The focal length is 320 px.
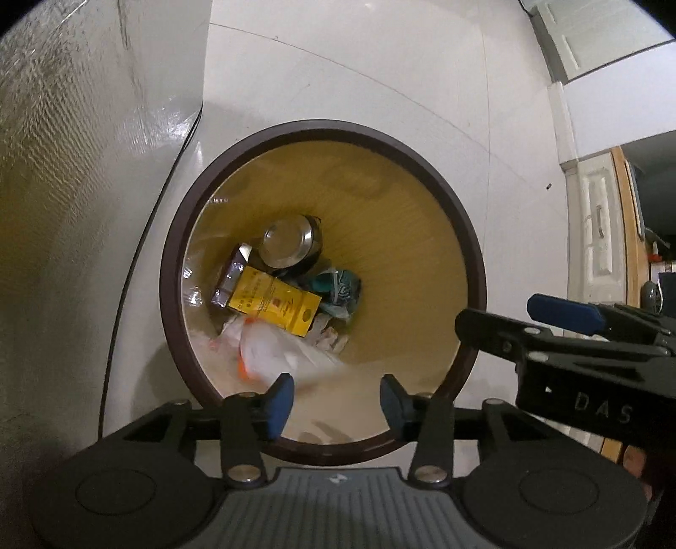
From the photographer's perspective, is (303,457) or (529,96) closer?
(303,457)

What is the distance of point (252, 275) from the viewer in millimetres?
353

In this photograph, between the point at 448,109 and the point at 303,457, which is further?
the point at 448,109

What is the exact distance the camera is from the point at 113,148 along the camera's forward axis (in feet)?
0.557

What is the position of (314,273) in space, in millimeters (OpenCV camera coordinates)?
(-29, -44, 400)

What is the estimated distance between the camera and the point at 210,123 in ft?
1.341

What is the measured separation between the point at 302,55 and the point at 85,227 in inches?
20.93

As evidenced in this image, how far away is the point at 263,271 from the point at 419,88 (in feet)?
1.866

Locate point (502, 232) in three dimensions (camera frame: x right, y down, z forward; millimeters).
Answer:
(377, -175, 640)

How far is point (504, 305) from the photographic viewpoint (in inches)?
25.00

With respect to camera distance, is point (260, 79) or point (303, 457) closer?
point (303, 457)

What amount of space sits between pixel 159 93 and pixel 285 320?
0.279 meters

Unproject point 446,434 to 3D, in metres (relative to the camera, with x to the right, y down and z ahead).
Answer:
(0.029, 0.034, 0.076)

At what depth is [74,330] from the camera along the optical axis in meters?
0.218

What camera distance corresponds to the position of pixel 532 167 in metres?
0.719

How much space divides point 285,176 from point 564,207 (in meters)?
0.963

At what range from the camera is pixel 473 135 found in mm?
623

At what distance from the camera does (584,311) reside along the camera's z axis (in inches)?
5.92

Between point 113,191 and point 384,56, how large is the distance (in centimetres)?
64.5

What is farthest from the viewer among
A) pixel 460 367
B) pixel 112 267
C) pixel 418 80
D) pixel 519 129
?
pixel 519 129

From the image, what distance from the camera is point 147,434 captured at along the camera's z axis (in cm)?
7.7

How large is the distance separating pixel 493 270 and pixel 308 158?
533 mm

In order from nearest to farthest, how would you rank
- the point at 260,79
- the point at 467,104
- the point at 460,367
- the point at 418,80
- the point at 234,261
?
the point at 460,367
the point at 234,261
the point at 260,79
the point at 418,80
the point at 467,104
